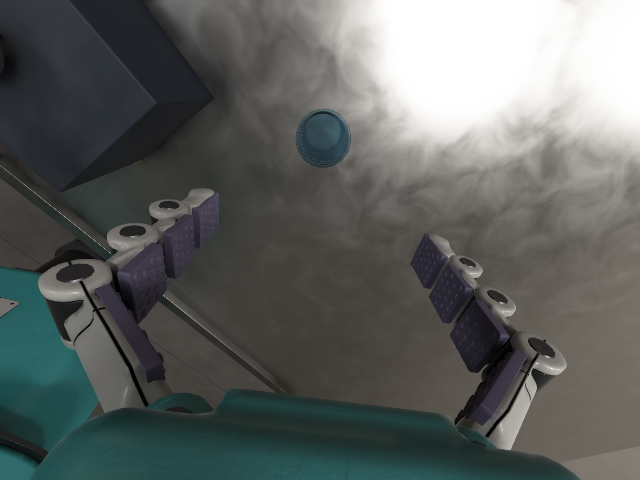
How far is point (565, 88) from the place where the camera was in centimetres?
31.1

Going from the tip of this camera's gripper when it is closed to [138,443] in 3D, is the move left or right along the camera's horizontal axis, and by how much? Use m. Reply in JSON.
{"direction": "left", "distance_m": 0.024}

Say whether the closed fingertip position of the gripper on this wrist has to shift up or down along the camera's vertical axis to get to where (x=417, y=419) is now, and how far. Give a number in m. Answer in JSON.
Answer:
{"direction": "down", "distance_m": 0.039}

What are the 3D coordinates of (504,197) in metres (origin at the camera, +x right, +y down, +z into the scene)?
(0.272, -0.063, 0.381)

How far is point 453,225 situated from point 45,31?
1.566ft

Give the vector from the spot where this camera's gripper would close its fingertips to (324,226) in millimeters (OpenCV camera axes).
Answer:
(6, -15, 258)

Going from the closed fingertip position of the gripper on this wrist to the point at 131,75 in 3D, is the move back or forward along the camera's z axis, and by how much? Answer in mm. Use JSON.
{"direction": "forward", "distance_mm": 47}

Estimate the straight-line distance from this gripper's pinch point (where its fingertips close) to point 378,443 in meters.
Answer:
0.116

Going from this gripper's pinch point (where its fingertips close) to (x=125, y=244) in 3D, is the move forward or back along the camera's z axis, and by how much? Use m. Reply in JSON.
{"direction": "back", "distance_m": 0.063}

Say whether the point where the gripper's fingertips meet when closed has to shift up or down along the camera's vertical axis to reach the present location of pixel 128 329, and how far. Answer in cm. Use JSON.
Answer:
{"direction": "down", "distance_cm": 2.7}

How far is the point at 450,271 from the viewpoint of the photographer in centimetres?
12.1

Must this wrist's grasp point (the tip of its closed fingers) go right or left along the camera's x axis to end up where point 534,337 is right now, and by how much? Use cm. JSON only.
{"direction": "right", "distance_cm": 7.2}

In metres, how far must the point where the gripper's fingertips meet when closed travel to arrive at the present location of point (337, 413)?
0.110

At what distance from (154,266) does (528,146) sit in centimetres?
44.2

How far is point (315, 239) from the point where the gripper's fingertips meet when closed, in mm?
270

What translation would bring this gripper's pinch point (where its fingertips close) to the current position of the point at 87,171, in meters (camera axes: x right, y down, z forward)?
(-0.218, -0.058, 0.092)

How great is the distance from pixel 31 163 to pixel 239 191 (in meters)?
0.204

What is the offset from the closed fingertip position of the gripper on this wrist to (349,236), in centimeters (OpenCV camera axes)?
(4.6, 0.0, 26.7)

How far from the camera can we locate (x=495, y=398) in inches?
2.63

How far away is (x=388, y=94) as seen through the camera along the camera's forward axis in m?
0.315
